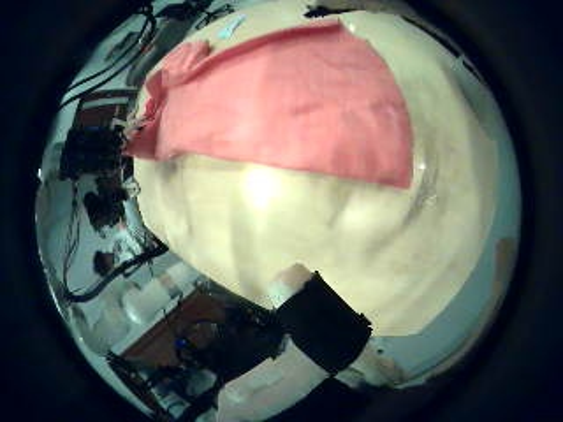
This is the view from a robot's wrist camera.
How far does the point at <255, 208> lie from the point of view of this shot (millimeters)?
Close to 212 millimeters.

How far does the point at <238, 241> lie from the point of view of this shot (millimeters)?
Close to 250 millimeters.

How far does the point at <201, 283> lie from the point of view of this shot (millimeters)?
Close to 477 millimeters.

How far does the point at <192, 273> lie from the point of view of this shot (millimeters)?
Close to 387 millimeters.

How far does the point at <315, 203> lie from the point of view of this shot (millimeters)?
Close to 175 millimeters.

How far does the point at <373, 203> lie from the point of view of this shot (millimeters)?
Close to 146 millimeters.

